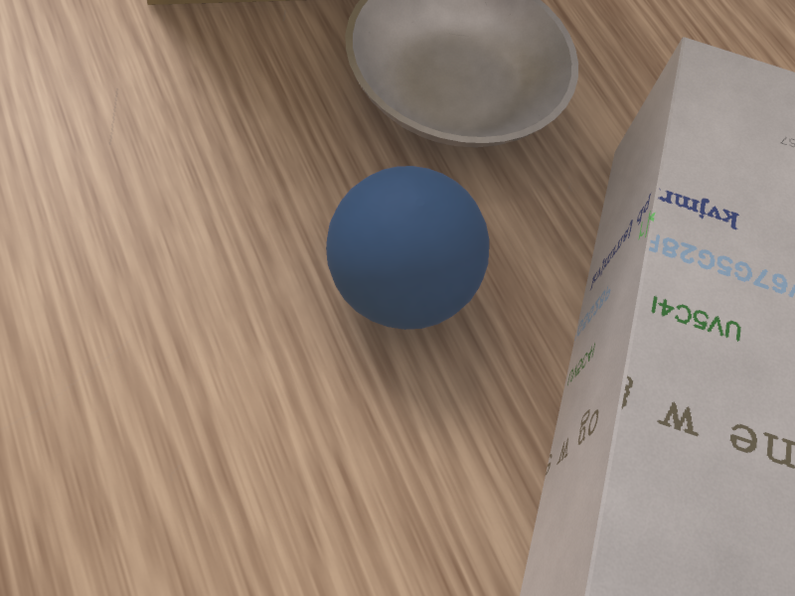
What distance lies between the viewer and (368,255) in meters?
0.250

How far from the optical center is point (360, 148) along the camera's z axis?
32.8cm

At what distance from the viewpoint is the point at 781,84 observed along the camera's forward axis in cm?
27.9

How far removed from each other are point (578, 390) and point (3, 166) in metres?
0.231

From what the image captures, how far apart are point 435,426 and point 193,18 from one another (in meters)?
0.212

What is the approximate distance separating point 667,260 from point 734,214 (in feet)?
0.105

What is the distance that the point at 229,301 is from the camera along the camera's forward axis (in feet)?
0.945

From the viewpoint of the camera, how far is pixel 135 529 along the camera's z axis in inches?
9.74

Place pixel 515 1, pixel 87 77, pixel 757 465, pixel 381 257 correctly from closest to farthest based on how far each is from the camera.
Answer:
pixel 757 465
pixel 381 257
pixel 87 77
pixel 515 1

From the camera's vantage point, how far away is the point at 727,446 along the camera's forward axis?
0.695 ft

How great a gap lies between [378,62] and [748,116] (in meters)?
0.152

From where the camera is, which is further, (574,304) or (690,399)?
(574,304)

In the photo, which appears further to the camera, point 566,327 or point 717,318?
point 566,327

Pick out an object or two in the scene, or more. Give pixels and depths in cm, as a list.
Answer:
- bowl (463, 67): 35.1 cm

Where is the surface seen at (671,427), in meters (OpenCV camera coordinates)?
(0.074, 0.035, 0.212)

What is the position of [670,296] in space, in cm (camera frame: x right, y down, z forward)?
(8.0, 0.0, 23.2)

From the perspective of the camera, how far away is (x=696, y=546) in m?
0.198

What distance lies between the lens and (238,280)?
0.292 m
